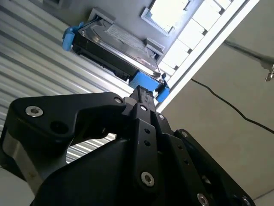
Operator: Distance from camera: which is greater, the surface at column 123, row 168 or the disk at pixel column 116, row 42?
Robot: disk at pixel column 116, row 42
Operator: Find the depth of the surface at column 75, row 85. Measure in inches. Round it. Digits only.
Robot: 14
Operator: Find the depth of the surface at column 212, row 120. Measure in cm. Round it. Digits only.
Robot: 145
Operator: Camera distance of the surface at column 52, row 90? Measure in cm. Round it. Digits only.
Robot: 35
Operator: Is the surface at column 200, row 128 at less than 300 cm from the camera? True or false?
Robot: true
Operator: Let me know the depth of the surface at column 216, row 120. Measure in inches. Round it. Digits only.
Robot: 57
